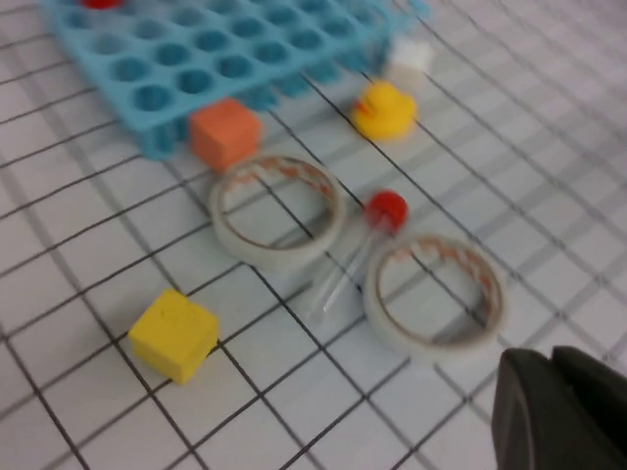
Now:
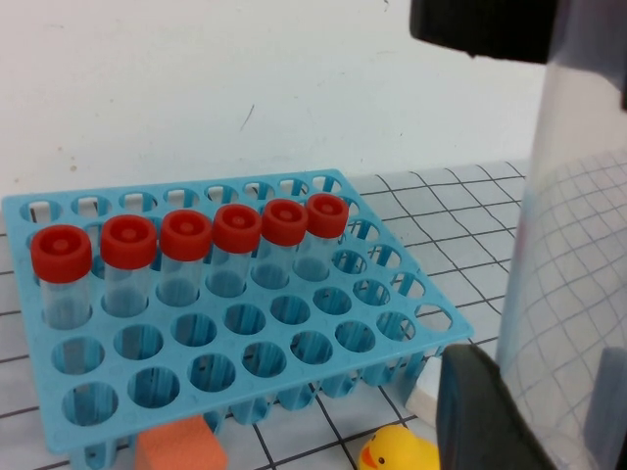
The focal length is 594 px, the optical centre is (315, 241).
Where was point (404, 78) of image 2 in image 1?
out of view
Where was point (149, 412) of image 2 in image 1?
[194, 96]
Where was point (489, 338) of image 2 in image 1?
[446, 24]
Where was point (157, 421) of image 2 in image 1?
[204, 102]
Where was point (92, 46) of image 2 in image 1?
out of view
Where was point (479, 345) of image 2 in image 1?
[439, 30]
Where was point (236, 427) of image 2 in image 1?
[258, 115]
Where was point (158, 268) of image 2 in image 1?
out of view
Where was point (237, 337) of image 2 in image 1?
[244, 39]
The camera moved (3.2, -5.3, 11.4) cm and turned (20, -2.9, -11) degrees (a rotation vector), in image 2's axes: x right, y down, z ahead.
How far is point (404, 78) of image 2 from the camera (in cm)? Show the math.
Match in image 1: out of view, so can't triangulate
Estimated depth ≈ 59.8 cm
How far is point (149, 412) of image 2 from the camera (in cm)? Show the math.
Match in image 1: (194, 96)
Lens distortion: small
Corrected for the turn = (194, 96) rotated by (-20, 2.9, 11) degrees = (237, 289)
Parallax in y = 289 − 412 = -123 px
Pixels from centre = 289 − 241 = 48 px
Depth = (focal length × move down − pixels from centre × move ahead) / parallax = (594 × (-5.3) − 48 × 11.4) / (-123) = (-3148.2 − 547.2) / (-123) = -3695.4 / (-123) = 30.0 cm
